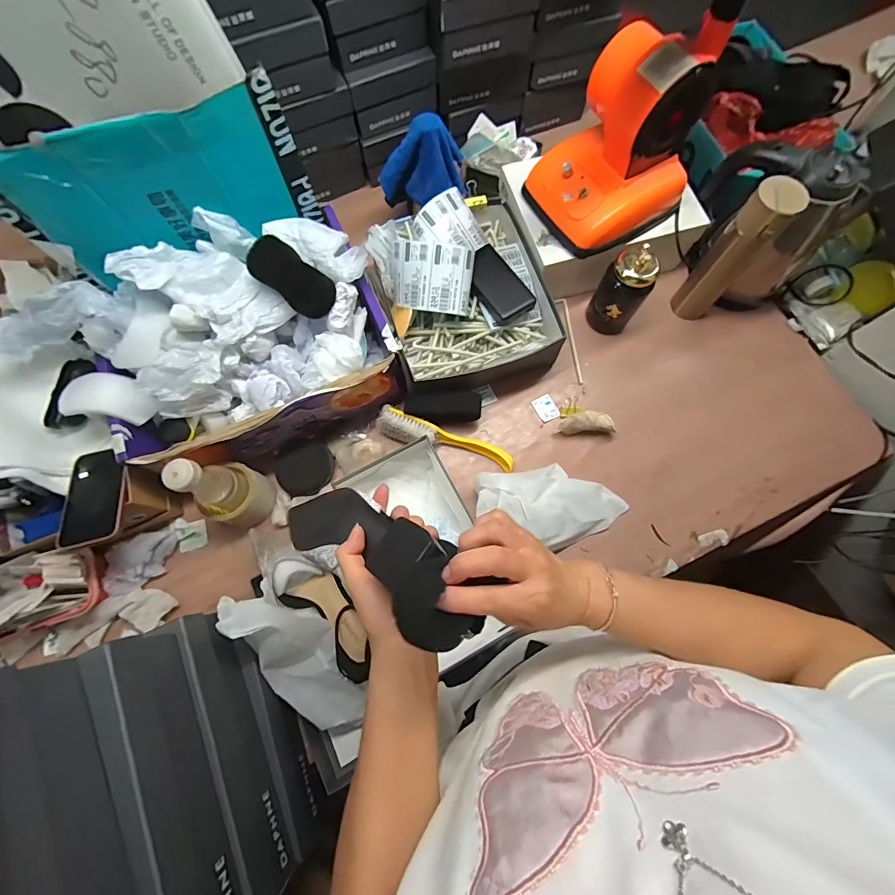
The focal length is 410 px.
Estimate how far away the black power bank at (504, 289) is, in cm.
69.3
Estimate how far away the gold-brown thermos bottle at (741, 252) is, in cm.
65.0
